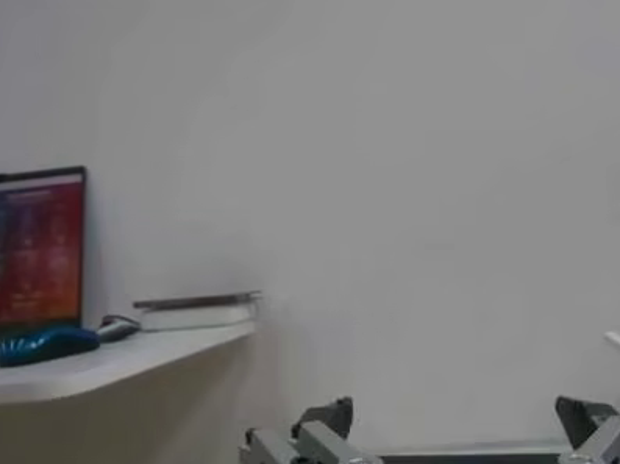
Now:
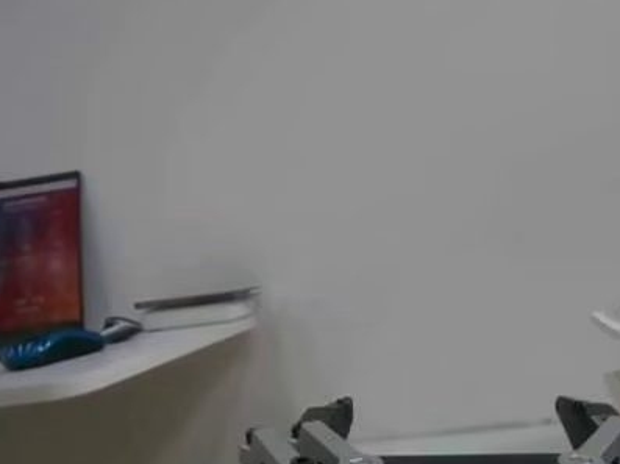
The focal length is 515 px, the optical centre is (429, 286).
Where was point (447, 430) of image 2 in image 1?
[447, 444]
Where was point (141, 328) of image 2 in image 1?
[139, 328]
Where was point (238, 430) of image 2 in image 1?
[237, 431]
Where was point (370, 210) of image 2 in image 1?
[378, 216]
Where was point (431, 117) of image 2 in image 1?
[444, 125]
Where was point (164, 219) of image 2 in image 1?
[168, 218]
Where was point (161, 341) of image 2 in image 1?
[159, 342]
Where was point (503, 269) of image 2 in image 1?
[511, 282]
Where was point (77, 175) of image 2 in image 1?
[82, 170]
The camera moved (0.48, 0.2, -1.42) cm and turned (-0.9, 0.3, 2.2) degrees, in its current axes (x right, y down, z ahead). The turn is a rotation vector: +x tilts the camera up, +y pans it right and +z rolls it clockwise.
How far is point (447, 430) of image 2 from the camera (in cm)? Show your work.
Same point in image 1: (447, 444)
Lens distortion: small
Corrected for the turn = (447, 444) rotated by (0.9, -0.3, -2.2) degrees = (450, 434)
Shift in y = 434 - 430 = 4 px, too small to triangulate
Estimated depth: about 74.3 cm
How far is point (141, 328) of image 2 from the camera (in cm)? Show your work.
Same point in image 1: (139, 328)
Lens distortion: small
Corrected for the turn = (139, 328) rotated by (0.9, -0.3, -2.2) degrees = (138, 331)
Shift in x = 138 - 141 = -3 px, too small to triangulate
Estimated depth: about 65.2 cm
